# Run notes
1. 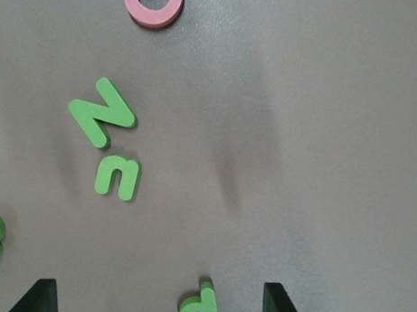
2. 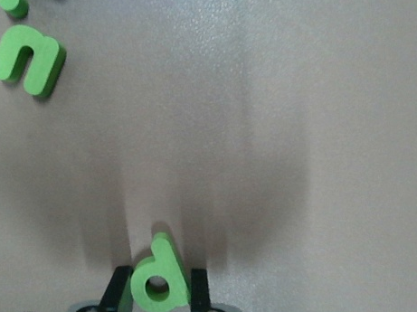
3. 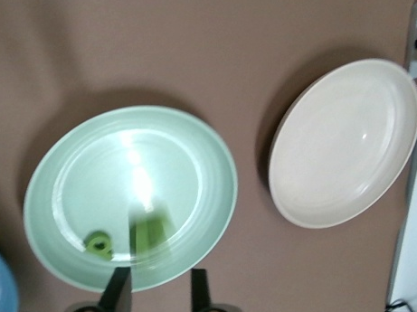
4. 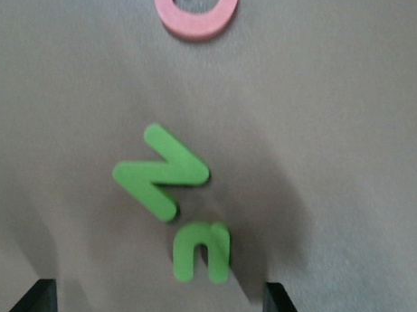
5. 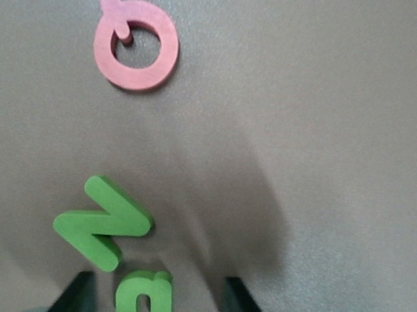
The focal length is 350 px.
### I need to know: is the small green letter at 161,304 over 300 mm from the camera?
no

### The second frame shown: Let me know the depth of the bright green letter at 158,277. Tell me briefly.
Roughly 156 mm.

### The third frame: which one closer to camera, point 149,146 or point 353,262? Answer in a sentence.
Pretty sure it's point 149,146.

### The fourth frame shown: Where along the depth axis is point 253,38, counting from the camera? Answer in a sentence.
That's 143 mm.

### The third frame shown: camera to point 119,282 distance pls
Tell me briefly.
141 mm.

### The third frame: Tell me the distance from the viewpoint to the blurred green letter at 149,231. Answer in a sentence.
That's 360 mm.

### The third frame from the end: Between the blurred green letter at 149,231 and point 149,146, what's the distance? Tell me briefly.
Best guess: 95 mm.

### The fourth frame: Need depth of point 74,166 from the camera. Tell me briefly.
150 mm from the camera.

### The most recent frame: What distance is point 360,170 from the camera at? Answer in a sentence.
I'd say 148 mm.

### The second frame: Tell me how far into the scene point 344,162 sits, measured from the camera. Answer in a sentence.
It's roughly 154 mm from the lens.

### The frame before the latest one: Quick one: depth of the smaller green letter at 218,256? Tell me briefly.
Roughly 146 mm from the viewpoint.

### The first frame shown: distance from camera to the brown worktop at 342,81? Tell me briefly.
203 mm or so.

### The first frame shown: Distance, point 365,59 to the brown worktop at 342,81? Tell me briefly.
~17 mm

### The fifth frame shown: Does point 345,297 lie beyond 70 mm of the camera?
yes

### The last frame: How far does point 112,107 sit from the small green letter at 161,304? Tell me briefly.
Best guess: 84 mm.

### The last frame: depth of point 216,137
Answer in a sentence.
That's 144 mm.

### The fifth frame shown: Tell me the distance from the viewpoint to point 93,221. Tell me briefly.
138 mm from the camera.

